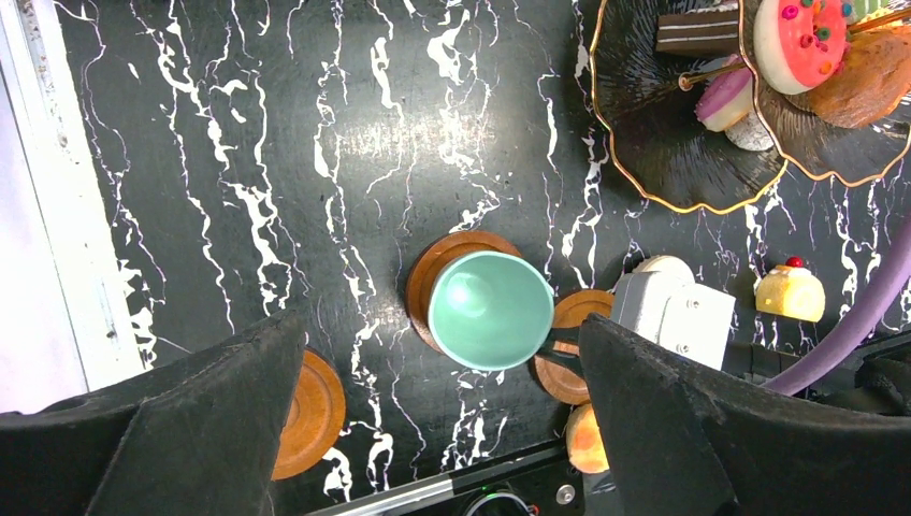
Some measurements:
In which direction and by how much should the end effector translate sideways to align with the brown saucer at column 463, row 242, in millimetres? right by 16 millimetres
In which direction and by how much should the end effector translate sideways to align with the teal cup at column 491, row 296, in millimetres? right by 39 millimetres
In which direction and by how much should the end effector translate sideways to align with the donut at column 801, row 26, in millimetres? right by 213 millimetres
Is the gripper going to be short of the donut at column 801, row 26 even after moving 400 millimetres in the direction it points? no
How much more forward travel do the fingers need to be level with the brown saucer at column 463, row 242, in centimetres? about 17.6 centimetres
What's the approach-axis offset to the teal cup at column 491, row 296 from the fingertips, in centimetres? about 14.2 centimetres
